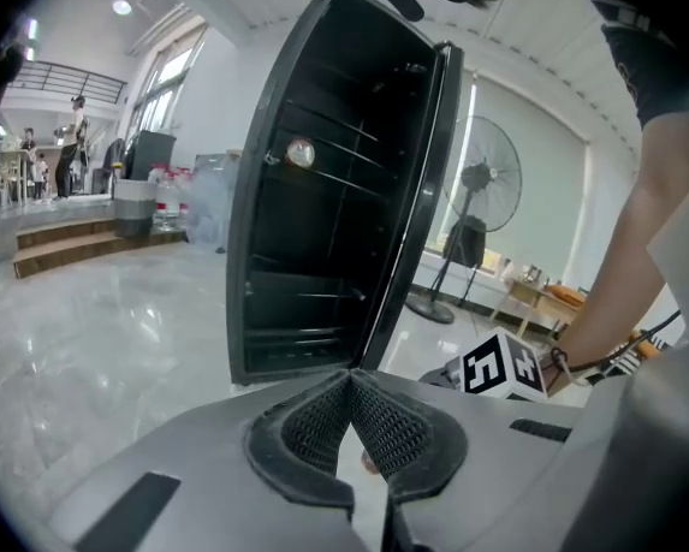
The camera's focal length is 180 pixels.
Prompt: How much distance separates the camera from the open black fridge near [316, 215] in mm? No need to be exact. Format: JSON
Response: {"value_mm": 645}

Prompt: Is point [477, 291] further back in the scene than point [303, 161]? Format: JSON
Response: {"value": true}

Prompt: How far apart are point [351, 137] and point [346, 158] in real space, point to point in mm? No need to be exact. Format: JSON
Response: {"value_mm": 83}

